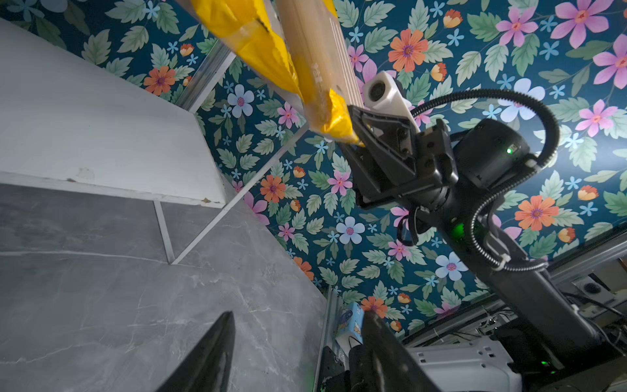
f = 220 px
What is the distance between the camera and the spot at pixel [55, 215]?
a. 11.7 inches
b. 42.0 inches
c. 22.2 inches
a.
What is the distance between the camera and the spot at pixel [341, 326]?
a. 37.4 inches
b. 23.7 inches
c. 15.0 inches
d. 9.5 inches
b.
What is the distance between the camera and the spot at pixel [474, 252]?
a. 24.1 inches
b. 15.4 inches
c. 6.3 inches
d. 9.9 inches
d.
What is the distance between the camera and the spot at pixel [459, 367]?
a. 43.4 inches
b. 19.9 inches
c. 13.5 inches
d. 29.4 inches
c.
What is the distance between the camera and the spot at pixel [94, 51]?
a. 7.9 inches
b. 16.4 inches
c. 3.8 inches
b.
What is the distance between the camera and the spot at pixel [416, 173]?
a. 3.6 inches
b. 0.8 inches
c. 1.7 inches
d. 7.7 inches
d.
